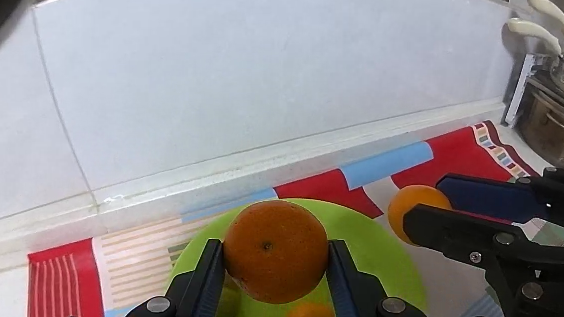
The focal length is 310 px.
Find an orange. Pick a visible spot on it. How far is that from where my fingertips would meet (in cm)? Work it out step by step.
Where the fingertips would meet: pixel (274, 249), depth: about 13.1 cm
Orange: pixel (274, 244), depth: about 9.9 cm
Ahead = object depth - fingertip depth = 9.9 - 13.1 = -3.2 cm
Right of the fingertips: about 0.0 cm
Down from the fingertips: about -1.0 cm
Straight-line distance = sqrt(ahead^2 + right^2 + down^2) = sqrt((-3.2)^2 + 0.0^2 + (-1.0)^2) = 3.4 cm
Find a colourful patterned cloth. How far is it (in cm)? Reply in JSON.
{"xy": [99, 278], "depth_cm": 24.5}
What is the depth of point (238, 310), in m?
0.22
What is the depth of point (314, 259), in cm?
10.3
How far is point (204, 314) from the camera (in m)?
0.08
